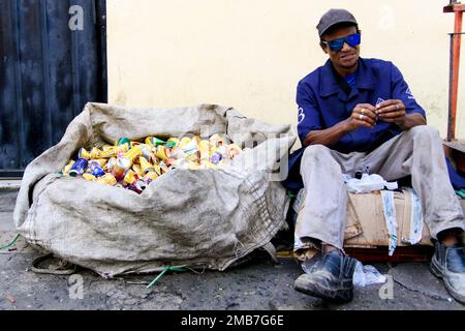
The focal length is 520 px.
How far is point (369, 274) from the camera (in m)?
2.56
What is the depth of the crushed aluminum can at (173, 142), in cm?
338.1
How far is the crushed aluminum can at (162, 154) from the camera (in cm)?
324.0
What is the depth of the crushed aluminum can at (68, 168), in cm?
303.5
